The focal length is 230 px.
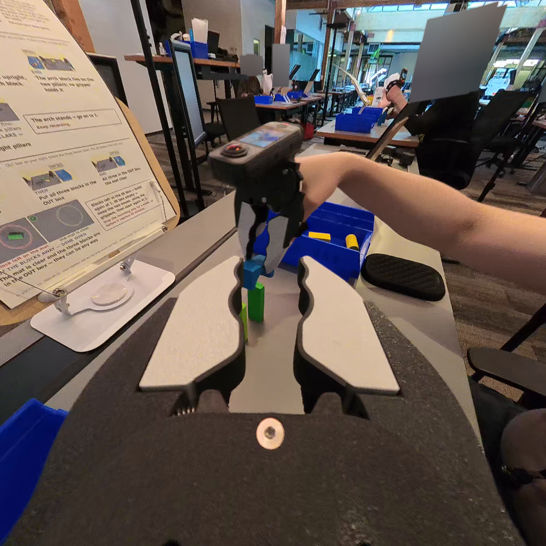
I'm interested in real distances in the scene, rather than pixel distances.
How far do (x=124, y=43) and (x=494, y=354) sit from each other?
6.191 m

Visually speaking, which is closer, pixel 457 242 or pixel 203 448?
pixel 203 448

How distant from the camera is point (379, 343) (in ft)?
0.248

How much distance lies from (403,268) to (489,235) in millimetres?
255

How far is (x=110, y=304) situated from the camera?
456 mm

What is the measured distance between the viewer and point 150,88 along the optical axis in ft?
14.839

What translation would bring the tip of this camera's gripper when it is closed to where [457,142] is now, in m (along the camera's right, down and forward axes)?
(1.321, -0.931, 1.498)

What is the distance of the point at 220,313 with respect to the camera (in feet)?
0.283

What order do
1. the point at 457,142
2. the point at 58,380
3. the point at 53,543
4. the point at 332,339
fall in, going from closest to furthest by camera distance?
the point at 53,543, the point at 332,339, the point at 58,380, the point at 457,142

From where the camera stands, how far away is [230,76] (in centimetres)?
237.5

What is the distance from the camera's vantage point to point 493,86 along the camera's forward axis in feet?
15.216

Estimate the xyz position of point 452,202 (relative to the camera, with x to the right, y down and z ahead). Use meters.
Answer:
(0.247, -0.098, 0.316)

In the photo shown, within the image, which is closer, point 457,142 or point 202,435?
point 202,435

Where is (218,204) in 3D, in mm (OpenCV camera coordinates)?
(-205, -256, 856)

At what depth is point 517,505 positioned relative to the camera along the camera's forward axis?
0.345 meters

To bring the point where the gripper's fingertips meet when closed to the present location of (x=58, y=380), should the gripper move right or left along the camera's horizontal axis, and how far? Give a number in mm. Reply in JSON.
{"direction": "left", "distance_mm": 327}

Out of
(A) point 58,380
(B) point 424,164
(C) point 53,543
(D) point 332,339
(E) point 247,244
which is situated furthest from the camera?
(B) point 424,164

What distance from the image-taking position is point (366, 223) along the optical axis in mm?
641

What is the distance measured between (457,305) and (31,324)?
6.498 feet

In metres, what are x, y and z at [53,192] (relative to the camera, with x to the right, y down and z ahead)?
(-0.294, -0.108, 0.307)

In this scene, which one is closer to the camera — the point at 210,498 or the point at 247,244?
the point at 210,498

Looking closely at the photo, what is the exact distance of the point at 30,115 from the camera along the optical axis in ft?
0.951

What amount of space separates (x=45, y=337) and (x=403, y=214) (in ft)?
2.051

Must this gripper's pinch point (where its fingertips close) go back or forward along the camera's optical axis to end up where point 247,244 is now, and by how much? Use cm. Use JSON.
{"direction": "forward", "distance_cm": 18.2}

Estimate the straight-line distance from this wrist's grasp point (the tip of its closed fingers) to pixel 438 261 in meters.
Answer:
0.673

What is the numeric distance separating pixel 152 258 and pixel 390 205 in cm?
54.6

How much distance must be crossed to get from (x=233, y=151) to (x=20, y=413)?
329mm
